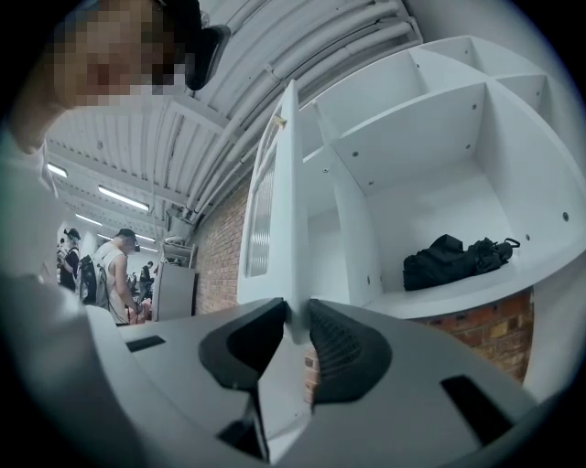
Question: What's the distance to pixel 385,251 from the camera position?
Answer: 0.34 m.

Question: what is distance between pixel 380,210 and pixel 220,244
Answer: 1.56 m.

Question: What is the depth value of pixel 220,244?
Answer: 1.44 m.

Question: Estimate how far from the lens pixel 206,233 is.
Answer: 2.09 m.

Question: Tell me how far into the scene pixel 172,227 sits, measured from the camera.
Answer: 2.92 m.

